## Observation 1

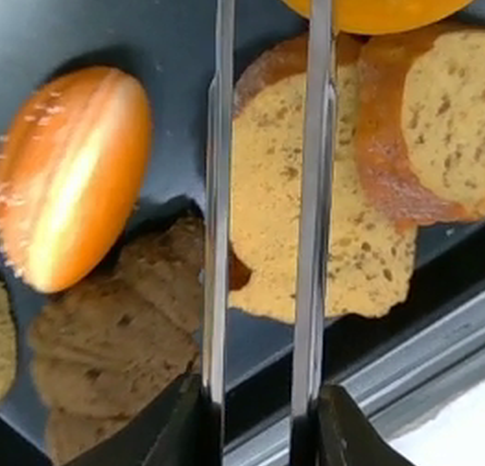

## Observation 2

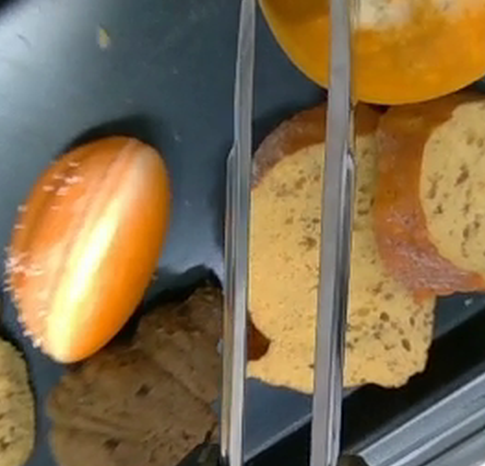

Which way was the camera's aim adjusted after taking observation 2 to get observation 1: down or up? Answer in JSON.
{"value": "down"}
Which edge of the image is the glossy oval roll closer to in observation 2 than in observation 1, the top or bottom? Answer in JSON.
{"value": "bottom"}
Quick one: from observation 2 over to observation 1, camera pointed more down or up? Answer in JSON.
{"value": "down"}
